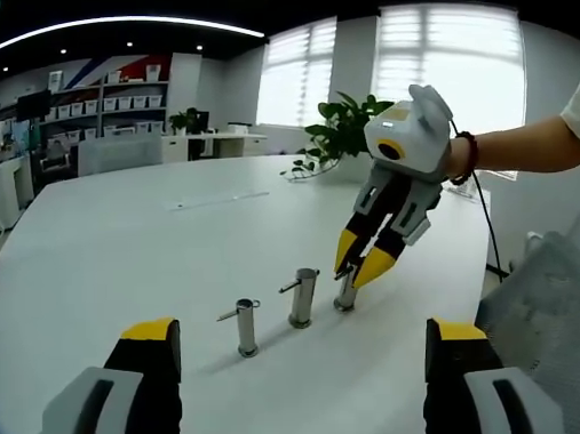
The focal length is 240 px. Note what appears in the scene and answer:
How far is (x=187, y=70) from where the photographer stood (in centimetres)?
432.7

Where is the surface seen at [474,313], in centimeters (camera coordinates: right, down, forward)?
(25.8, 13.7, 24.8)

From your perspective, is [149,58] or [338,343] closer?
[338,343]

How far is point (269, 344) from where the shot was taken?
0.21 metres

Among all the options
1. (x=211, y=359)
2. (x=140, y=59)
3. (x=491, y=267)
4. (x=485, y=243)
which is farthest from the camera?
(x=140, y=59)

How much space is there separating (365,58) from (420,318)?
9.839ft

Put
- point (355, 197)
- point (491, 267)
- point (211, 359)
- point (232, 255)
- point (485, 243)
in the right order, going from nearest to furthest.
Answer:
point (211, 359)
point (232, 255)
point (485, 243)
point (355, 197)
point (491, 267)

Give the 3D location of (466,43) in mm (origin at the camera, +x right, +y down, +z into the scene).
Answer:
(1738, -1747, 1453)

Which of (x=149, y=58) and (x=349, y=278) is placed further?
(x=149, y=58)

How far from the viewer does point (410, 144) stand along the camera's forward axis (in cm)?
17.7

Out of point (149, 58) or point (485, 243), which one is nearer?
point (485, 243)

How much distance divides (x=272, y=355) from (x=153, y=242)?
0.938ft

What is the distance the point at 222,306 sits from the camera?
0.26m

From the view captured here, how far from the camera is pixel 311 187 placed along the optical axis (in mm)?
788

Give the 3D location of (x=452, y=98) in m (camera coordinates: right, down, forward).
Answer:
(1.581, -1.170, 1.773)

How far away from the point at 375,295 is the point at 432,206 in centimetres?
14.9

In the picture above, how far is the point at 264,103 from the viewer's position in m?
4.03

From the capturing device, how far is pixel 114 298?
0.23 meters

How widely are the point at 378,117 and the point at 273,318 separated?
23.0 centimetres

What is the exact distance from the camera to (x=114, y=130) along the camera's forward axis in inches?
147.50

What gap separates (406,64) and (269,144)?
2565 millimetres

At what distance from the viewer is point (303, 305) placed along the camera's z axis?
0.758 ft

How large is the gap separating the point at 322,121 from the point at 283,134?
0.80 m
